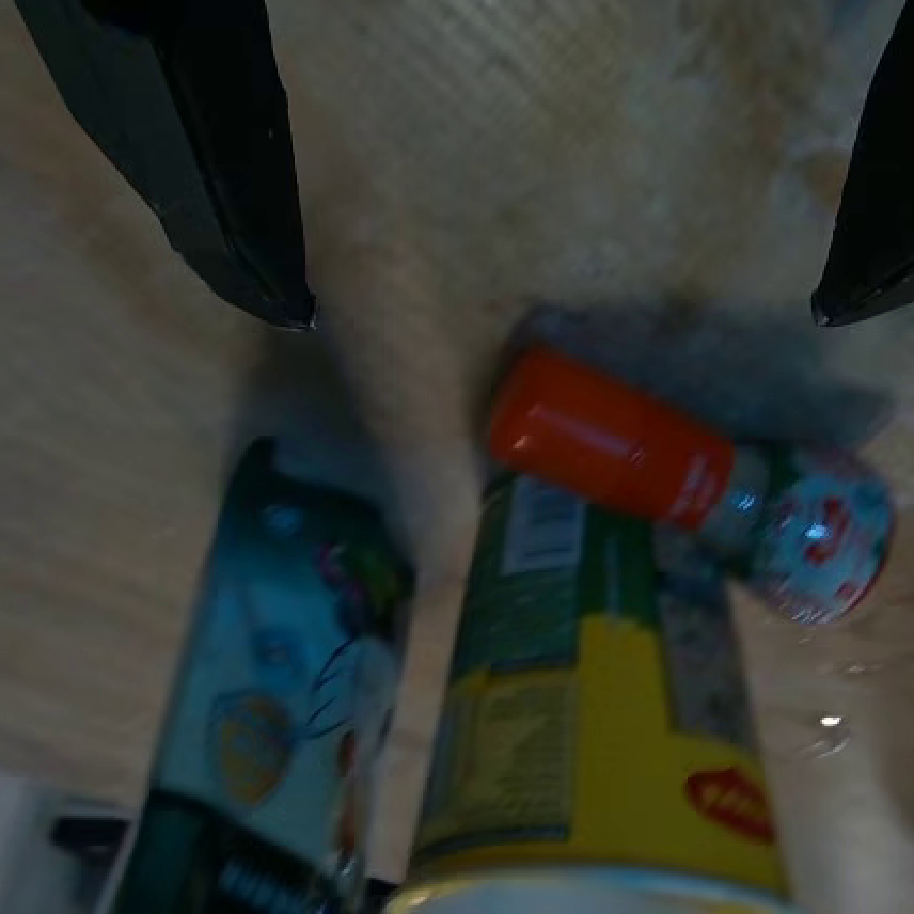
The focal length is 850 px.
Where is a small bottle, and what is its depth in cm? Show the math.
Pixel: (797, 519)
Opposite edges: (510, 370), (879, 568)
Size in the image = √((879 - 510)² + (568 - 370)²) = 419 px
Actual size ≈ 9.6 cm
Depth = focal length × actual size / size in the image = 850 × 9.6 / 419 = 19.5 cm
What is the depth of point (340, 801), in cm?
19.9
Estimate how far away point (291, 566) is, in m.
0.215
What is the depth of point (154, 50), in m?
0.064
